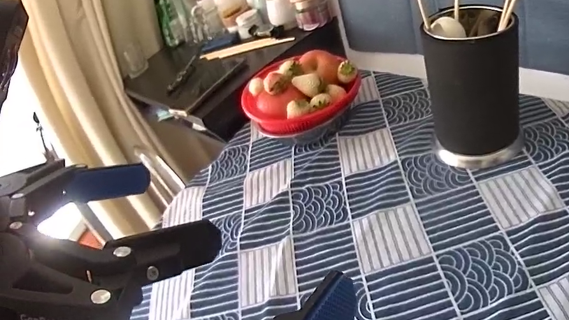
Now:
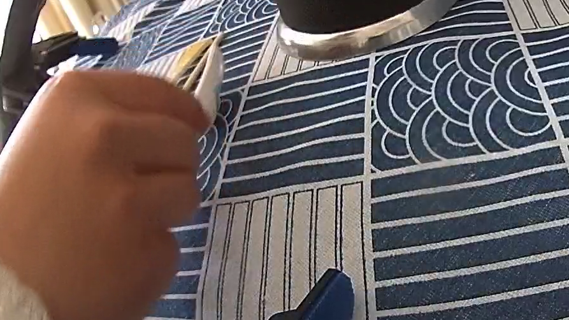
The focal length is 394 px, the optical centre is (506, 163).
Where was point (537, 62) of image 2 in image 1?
out of view
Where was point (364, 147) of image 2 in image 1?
out of view
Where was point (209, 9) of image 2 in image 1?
[391, 173]
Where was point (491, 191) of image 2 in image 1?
out of view
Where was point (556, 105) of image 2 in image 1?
out of view
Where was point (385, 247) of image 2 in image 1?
out of view
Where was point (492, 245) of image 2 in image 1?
out of view
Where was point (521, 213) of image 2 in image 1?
out of view
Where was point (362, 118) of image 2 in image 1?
out of view
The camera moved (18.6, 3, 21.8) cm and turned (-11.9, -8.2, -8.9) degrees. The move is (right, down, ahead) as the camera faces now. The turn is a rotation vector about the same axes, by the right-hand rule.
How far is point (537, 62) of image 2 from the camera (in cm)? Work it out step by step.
In image 1: out of view, so can't triangulate
Estimated depth ≈ 17.3 cm
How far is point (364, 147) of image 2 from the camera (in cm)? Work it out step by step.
In image 1: out of view, so can't triangulate
Estimated depth ≈ 14.7 cm
